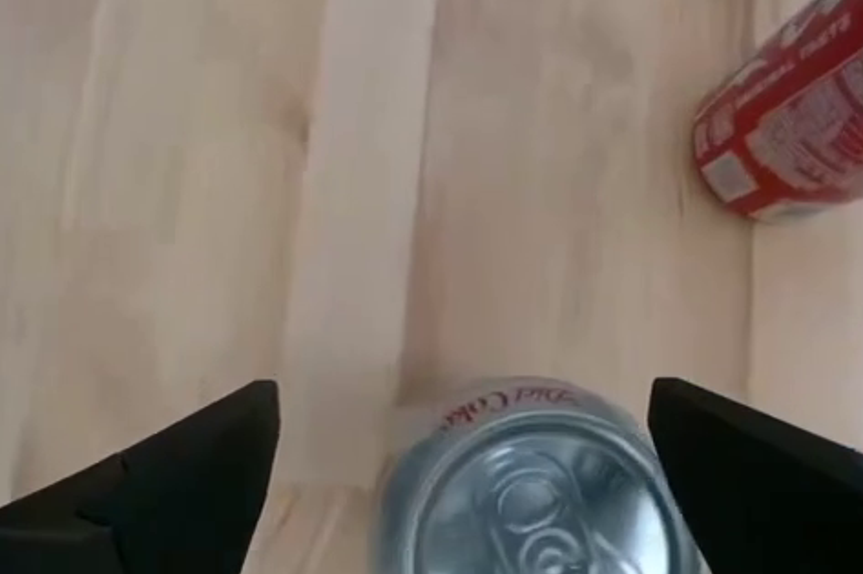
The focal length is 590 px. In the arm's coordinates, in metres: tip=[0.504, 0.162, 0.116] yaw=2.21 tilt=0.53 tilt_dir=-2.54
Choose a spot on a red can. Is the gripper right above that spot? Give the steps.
Red can: pixel (860, 102)
Going straight down, the gripper lands at: (437, 401)
Offset right in the picture ≈ 0.113 m
Offset up in the picture ≈ 0.082 m
Picture right, in the arm's axes = (cos(yaw), sin(yaw)) = (cos(2.21), sin(2.21)) = (-0.597, 0.803)
Picture up, in the arm's axes = (-sin(yaw), cos(yaw)) = (-0.803, -0.597)
Move = offset right × picture right + offset up × picture up = 0.113 × (-0.597, 0.803) + 0.082 × (-0.803, -0.597) = (-0.133, 0.042) m
Target = tip + move = (0.504, 0.162) + (-0.133, 0.042) = (0.371, 0.204) m
Length of the move = √((-0.133)² + 0.042²) = 0.139 m
Lined up (within 0.02 m)? 0.139 ≥ 0.02, so no
